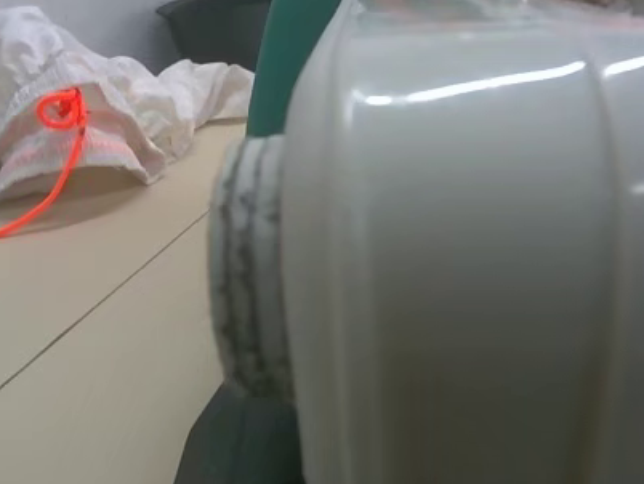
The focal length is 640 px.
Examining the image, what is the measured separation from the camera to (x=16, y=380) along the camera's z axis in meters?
0.342

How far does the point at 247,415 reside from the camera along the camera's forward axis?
0.226ft

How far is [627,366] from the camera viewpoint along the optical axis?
5.2cm

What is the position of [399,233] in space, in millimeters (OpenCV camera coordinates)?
(6, -1, 51)

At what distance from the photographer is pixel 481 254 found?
50mm

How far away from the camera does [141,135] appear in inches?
20.57

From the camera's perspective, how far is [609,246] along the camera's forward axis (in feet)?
0.167

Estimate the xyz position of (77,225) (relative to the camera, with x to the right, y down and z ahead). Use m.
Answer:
(-0.188, -0.013, 0.495)

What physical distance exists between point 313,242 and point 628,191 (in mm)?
27

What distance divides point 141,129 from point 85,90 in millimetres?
51

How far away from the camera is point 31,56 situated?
52.1 cm

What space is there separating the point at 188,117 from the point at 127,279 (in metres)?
0.194

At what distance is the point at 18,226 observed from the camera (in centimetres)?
49.1

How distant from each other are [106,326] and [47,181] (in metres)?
0.198

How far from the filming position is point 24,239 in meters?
0.475

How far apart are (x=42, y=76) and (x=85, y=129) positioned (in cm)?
5.9

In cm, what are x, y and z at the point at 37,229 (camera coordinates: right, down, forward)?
(-21.5, -0.9, 48.7)
